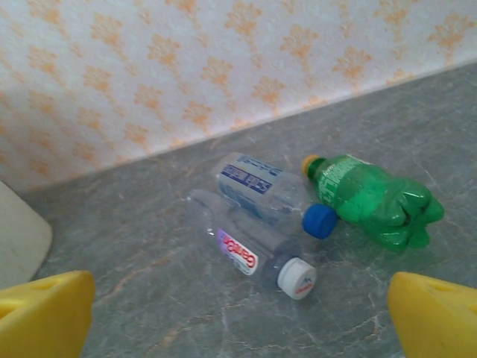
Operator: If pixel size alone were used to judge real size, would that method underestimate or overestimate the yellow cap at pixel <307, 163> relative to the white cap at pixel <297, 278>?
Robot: Underestimate.
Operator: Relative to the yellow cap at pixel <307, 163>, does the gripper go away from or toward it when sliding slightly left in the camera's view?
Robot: Away from.
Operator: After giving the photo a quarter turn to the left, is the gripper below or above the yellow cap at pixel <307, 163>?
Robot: Below.
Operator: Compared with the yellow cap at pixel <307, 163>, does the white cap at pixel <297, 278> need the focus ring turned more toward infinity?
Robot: No.
